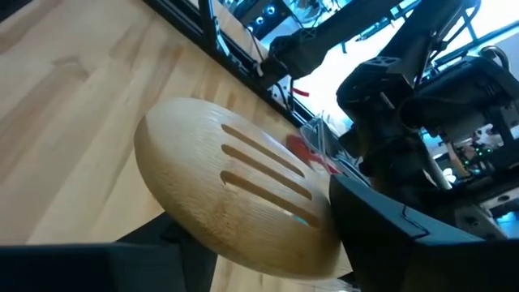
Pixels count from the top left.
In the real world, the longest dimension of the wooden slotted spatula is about 3.0 in.
